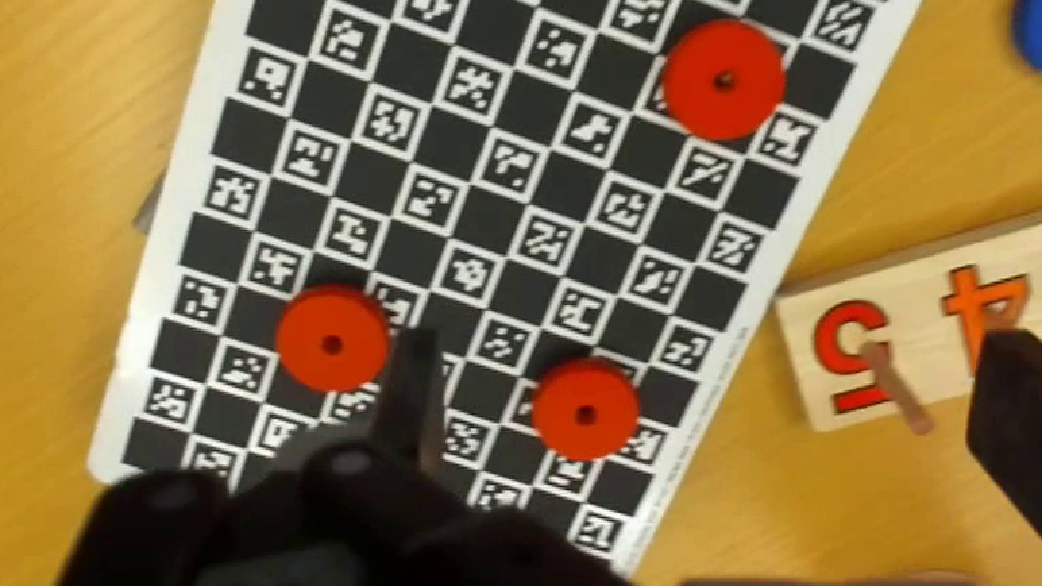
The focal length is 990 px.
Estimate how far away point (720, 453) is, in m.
0.363
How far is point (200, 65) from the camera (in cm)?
30.3
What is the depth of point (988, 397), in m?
0.156
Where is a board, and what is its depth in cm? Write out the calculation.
Pixel: (454, 53)
Opposite edges: (201, 47), (808, 221)
Size in pixels = sqrt((808 - 201)^2 + (221 - 47)^2) = 631 px
Physical size: about 20.1 cm
Distance from the camera = focal length * physical size / size in pixels = 990 * 20.1 / 631 = 31.5 cm
